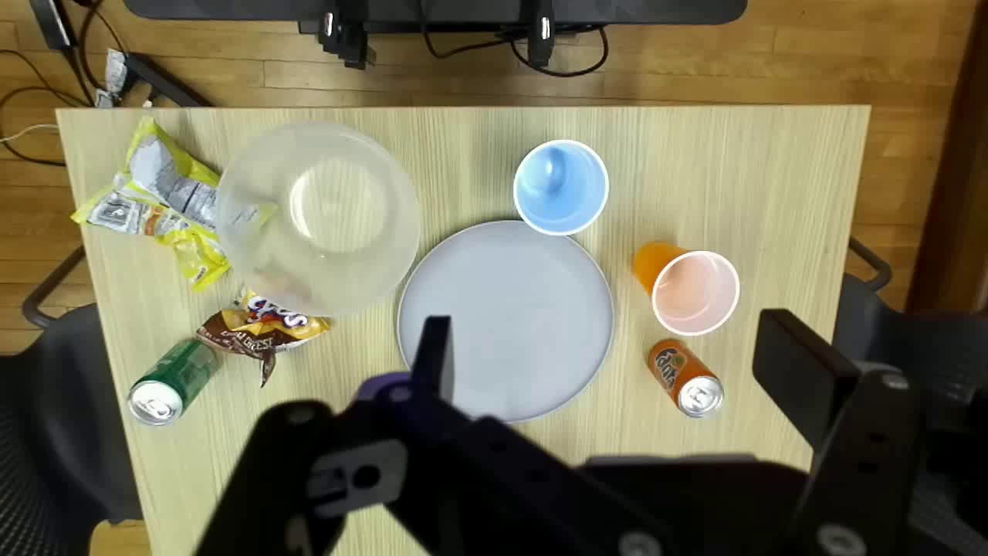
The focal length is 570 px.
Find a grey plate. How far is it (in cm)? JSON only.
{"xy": [509, 317], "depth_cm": 69.7}
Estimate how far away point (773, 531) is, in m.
0.082
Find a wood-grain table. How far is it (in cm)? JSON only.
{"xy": [794, 200], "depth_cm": 68.3}
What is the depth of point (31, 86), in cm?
131.2
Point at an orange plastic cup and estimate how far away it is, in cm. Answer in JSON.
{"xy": [691, 291], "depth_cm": 68.6}
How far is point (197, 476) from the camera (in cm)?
72.8
